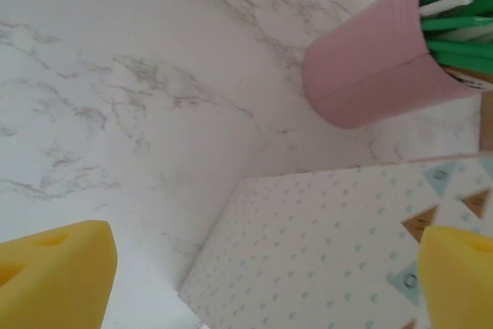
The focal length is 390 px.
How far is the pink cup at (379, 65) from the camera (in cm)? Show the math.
Real size ≈ 9.1 cm
Edge pixels: (358, 14), (399, 113)
Apparent size = √((399 − 358)² + (113 − 14)²) = 107 px
Distance = focal length × real size / apparent size = 390 × 9.1 / 107 = 33.2 cm
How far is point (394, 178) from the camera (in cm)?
17.5
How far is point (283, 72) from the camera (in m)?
0.396
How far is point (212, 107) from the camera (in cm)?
35.8
